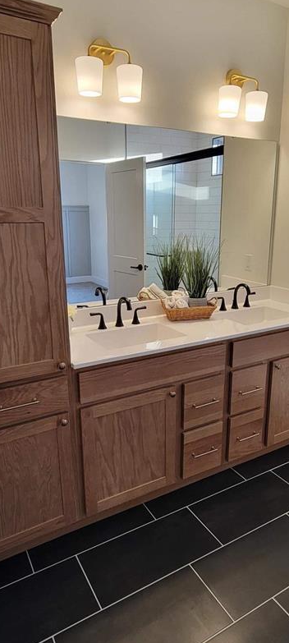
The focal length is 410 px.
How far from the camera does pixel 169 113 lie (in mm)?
2177

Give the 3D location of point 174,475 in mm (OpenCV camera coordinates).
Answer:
(153, 770, 2071)

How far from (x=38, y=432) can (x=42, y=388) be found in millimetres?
176

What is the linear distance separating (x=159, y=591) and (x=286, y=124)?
2.61 m

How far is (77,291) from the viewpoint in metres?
2.15

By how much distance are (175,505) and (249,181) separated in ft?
6.50

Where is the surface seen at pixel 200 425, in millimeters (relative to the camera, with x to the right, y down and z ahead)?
(285, 522, 2067)

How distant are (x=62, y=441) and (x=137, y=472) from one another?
1.42ft

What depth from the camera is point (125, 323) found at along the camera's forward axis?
88.6 inches

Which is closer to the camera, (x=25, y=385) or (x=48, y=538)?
(x=25, y=385)

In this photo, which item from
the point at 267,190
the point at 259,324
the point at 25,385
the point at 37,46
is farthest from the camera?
the point at 267,190

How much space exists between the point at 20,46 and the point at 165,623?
204cm

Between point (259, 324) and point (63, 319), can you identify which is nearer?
point (63, 319)

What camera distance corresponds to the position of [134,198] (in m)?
2.24

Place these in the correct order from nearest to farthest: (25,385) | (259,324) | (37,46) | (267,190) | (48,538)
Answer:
(37,46) → (25,385) → (48,538) → (259,324) → (267,190)

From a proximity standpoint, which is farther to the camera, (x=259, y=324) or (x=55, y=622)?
(x=259, y=324)

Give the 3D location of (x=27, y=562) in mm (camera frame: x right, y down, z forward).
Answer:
(-495, 1022, 1798)

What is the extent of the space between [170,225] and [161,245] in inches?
5.4

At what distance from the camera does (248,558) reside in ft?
5.82

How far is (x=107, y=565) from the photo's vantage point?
176 centimetres

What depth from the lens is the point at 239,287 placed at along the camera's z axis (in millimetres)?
2569

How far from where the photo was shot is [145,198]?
89.2 inches

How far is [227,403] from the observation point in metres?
2.14
